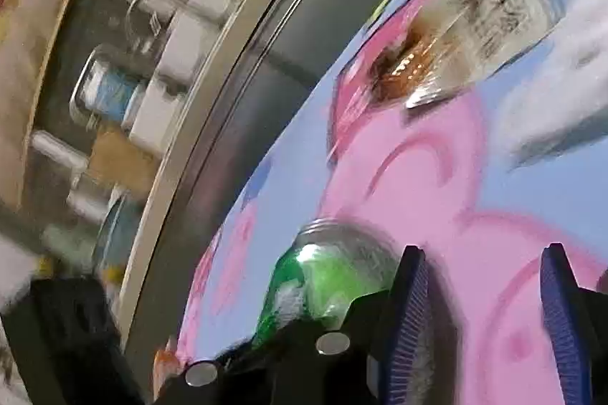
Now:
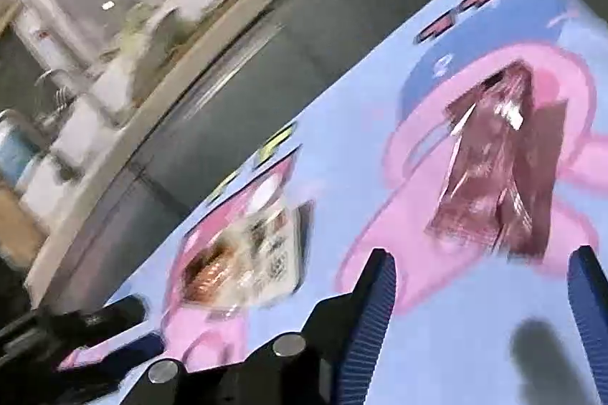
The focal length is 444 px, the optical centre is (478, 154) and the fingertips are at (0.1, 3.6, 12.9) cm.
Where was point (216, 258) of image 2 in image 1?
[411, 47]
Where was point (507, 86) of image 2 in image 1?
out of view
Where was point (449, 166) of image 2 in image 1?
out of view
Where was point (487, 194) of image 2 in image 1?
out of view
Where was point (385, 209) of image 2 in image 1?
out of view
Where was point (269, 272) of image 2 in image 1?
[503, 27]
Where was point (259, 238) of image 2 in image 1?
[474, 2]
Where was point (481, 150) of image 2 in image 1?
out of view
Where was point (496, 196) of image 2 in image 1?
out of view
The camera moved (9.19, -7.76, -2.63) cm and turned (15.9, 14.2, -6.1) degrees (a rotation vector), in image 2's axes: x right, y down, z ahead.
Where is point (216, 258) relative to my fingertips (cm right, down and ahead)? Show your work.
In image 1: (411, 47)
Lens distortion: too large to triangulate
Depth: about 28.2 cm
Right of the camera: about -19.5 cm
Down from the camera: about 7.8 cm
From the fingertips = (right, down, depth) - fingertips = (-19.5, 7.8, 28.2) - (0.1, 3.6, 12.9) = (-19.6, 4.2, 15.3) cm
Between the fingers? no
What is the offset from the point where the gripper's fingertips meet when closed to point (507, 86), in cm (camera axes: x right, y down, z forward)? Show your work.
In image 1: out of view, so can't triangulate
Depth: about 19.8 cm
Right of the camera = (x - centre x) * depth / focal length = (507 - 478) * 19.8 / 444 = 1.3 cm
Down from the camera = (y - centre y) * depth / focal length = (86 - 154) * 19.8 / 444 = -3.0 cm
From the fingertips = (right, down, depth) - fingertips = (1.3, -3.0, 19.8) - (0.1, 3.6, 12.9) = (1.2, -6.6, 6.9) cm
Between the fingers? no
